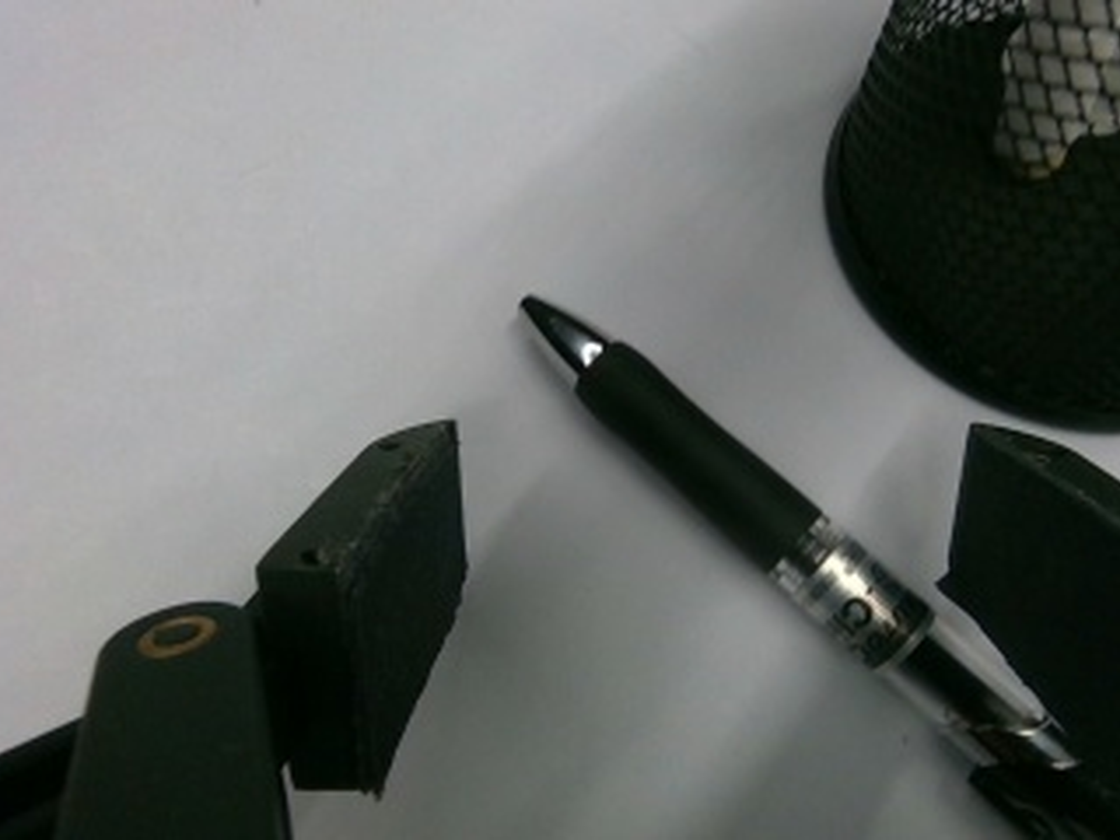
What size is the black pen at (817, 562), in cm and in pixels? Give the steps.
Physical span ≈ 9.6 cm
Edges: (531, 298), (1040, 768)
Span in the image = √((1040 − 531)² + (768 − 298)²) = 693 px
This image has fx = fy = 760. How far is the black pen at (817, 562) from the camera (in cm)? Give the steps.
Distance from the camera = focal length × physical span / span in the image = 760 × 9.6 / 693 = 10.5 cm
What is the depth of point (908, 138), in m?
0.114
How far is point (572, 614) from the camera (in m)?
0.109
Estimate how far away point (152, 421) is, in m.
0.117
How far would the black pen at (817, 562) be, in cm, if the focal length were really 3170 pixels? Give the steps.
Distance from the camera = focal length × physical span / span in the image = 3170 × 9.6 / 693 = 43.9 cm
